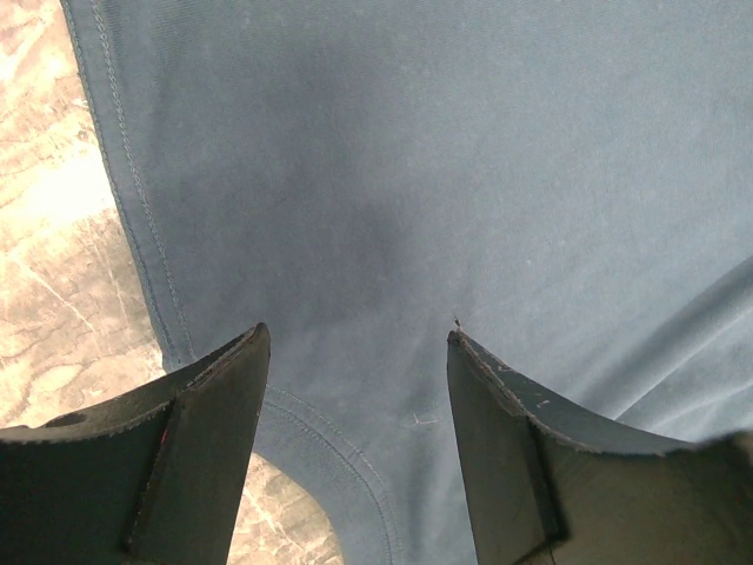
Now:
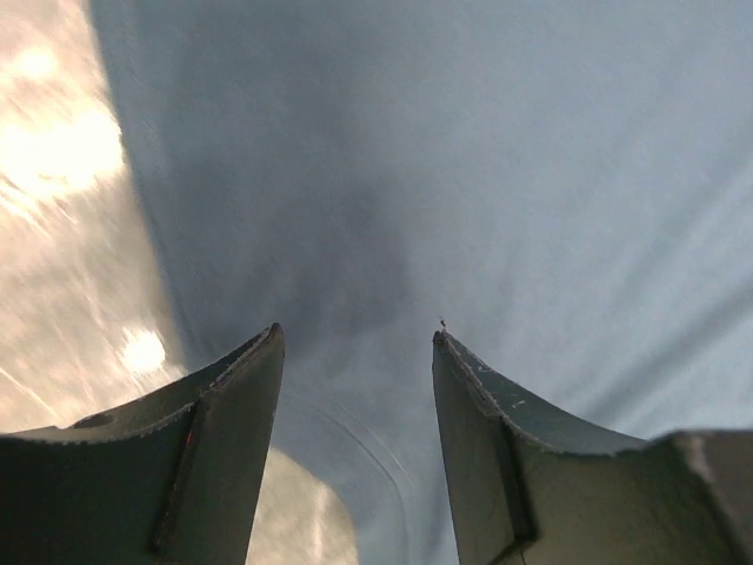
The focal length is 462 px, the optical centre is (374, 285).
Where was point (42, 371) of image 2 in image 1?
[82, 289]
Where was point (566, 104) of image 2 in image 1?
[552, 35]
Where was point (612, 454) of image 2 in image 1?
on the gripper
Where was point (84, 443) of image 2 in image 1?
on the gripper
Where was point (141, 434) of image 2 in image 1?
on the gripper
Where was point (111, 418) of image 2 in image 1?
on the gripper
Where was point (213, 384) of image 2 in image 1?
on the gripper
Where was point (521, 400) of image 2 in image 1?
on the gripper
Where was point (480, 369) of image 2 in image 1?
on the gripper
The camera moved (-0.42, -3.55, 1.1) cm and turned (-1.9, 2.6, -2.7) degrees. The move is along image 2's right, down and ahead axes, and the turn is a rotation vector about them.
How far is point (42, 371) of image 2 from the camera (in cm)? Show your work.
Match in image 1: (82, 289)
Lens distortion: small
With the camera's turn undone = (82, 289) rotated by (1.9, -2.6, 2.7) degrees = (52, 259)
Parallax in y = 259 - 371 = -112 px
Pixels from centre = 259 - 285 = -26 px
Depth = (focal length * move down - pixels from centre * move ahead) / parallax = (462 * (-3.55) - (-26) * 1.1) / (-112) = (-1640.1 - (-28.6)) / (-112) = -1611.5 / (-112) = 14.4 cm
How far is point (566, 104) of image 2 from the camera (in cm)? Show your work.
Match in image 1: (552, 35)
Lens distortion: small
With the camera's turn undone = (552, 35) rotated by (1.9, -2.6, 2.7) degrees = (543, 28)
Parallax in y = 28 - 104 = -76 px
Pixels from centre = 28 - 285 = -257 px
Depth = (focal length * move down - pixels from centre * move ahead) / parallax = (462 * (-3.55) - (-257) * 1.1) / (-76) = (-1640.1 - (-282.7)) / (-76) = -1357.4 / (-76) = 17.9 cm
